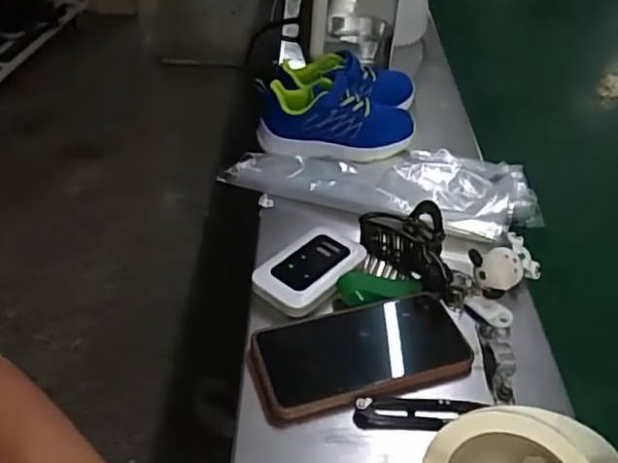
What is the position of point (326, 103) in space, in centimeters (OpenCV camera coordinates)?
(1.8, -13.3, 65.6)

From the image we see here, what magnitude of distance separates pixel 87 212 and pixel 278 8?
902 mm

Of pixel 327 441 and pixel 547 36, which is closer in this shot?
pixel 327 441

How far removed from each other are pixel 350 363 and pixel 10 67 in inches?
81.15

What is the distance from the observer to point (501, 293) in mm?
524

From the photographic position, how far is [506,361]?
1.528ft

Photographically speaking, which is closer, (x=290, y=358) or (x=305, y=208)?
(x=290, y=358)

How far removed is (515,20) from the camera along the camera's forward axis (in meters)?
1.193

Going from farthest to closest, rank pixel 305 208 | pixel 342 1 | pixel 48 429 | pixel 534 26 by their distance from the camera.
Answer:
pixel 534 26 → pixel 342 1 → pixel 305 208 → pixel 48 429

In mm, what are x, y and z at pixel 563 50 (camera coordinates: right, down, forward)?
(466, -332, 1153)

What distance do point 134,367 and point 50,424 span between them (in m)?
1.081

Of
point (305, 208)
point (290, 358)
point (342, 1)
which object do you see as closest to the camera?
point (290, 358)

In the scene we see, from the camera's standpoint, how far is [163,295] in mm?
1493

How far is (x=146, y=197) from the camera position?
6.028ft

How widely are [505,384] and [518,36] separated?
0.885 metres

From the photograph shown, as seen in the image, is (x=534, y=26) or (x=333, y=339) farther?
(x=534, y=26)

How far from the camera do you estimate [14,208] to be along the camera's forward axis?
5.729ft

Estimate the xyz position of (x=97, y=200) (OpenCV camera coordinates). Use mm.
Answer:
(-617, -89, 1838)

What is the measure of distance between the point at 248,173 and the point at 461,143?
0.266m

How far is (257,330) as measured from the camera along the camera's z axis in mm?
494

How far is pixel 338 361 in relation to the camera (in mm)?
469

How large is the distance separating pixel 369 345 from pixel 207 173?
1388 mm

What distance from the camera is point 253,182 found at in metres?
0.650
